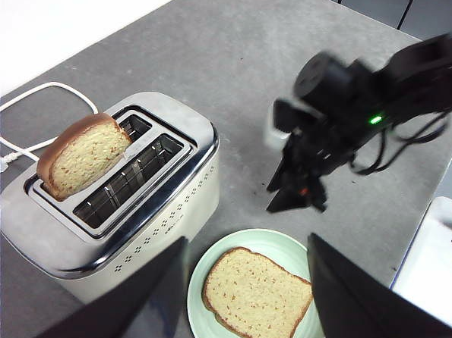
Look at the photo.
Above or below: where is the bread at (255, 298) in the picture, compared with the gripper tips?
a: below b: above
a
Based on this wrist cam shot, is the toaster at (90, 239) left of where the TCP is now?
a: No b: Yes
b
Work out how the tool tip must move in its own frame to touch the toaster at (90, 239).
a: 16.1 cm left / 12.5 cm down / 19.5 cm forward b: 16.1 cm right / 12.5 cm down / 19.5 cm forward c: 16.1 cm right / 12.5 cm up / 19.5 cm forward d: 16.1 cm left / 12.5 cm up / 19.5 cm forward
a
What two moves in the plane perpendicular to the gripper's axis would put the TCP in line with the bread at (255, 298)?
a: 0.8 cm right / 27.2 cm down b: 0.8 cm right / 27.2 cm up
a
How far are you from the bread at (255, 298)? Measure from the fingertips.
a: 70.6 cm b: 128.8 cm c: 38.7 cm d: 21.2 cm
c
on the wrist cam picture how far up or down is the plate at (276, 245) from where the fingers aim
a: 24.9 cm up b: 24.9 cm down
b
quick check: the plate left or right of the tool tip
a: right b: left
a
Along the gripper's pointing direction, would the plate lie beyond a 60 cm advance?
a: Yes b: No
b
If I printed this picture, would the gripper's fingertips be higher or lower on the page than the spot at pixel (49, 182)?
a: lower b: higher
a
